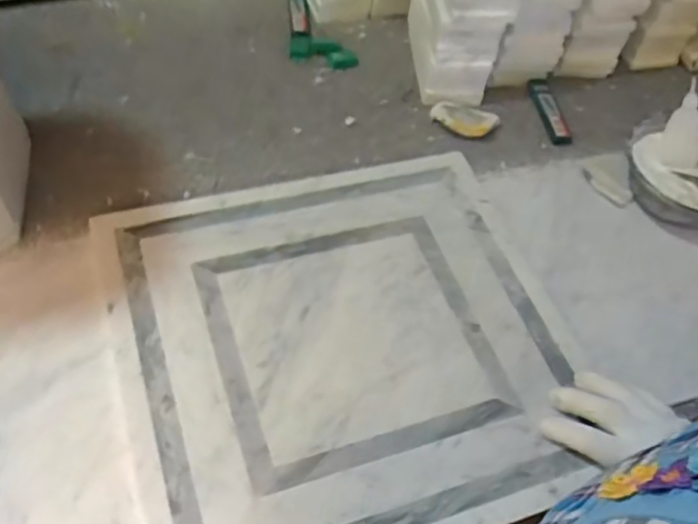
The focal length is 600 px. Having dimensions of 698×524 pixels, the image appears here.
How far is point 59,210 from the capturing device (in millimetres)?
642

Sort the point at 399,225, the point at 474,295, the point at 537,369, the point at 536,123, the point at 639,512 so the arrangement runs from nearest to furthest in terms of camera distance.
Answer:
1. the point at 639,512
2. the point at 537,369
3. the point at 474,295
4. the point at 399,225
5. the point at 536,123

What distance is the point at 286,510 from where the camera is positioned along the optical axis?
434 mm

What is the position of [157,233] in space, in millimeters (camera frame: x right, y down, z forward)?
(-184, -24, 601)

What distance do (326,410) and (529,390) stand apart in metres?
0.180

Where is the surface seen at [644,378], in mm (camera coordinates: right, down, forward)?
(279, 110, 538)

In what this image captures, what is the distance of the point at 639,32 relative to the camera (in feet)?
2.720

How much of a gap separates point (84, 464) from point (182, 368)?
10.4cm

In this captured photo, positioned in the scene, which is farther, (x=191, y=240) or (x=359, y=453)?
(x=191, y=240)

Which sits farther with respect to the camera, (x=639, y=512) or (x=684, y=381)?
(x=684, y=381)

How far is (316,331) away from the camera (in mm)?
541

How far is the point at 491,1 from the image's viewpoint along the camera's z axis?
73.6cm

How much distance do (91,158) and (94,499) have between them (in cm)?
39.5

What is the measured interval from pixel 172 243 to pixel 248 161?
0.528ft

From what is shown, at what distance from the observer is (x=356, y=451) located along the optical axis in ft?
1.533

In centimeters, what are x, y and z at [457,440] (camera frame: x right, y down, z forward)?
(9.0, 15.0, 47.8)

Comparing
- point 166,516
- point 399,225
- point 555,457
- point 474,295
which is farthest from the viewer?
point 399,225

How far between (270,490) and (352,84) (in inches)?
21.75

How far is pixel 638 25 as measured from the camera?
817 millimetres

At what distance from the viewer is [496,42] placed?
0.754 m

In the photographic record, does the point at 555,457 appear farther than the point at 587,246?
No

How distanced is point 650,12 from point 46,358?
81.9 cm

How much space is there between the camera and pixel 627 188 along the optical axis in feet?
2.255
